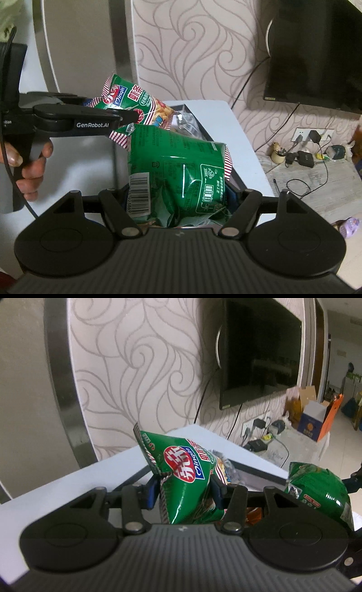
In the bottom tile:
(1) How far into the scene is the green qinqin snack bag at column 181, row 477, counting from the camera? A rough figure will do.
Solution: about 5 inches
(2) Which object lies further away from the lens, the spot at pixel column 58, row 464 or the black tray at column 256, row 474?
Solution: the spot at pixel column 58, row 464
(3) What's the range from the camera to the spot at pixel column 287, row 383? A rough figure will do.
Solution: about 35 inches
